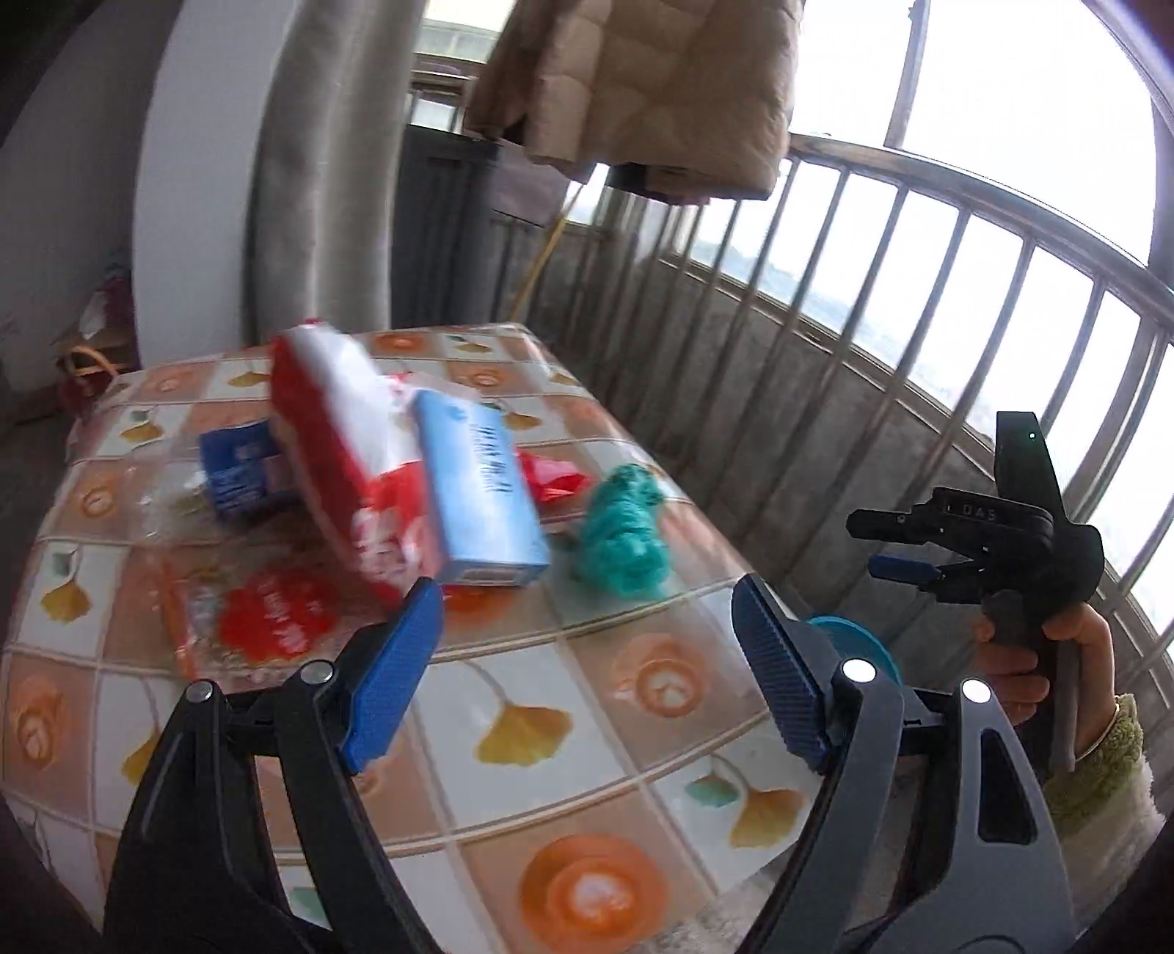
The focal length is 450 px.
To get the red pack out of the picture by the shortest sideways route, do I slide it right or left? left
In pixel coordinates, is x of the teal wad minus x of the red pack negative or positive? positive
If a lamp at the camera lit two equally pale objects, which would get less light, the teal wad or the red pack? the teal wad
When painting this scene from back to front, would the teal wad be painted before the red pack? yes
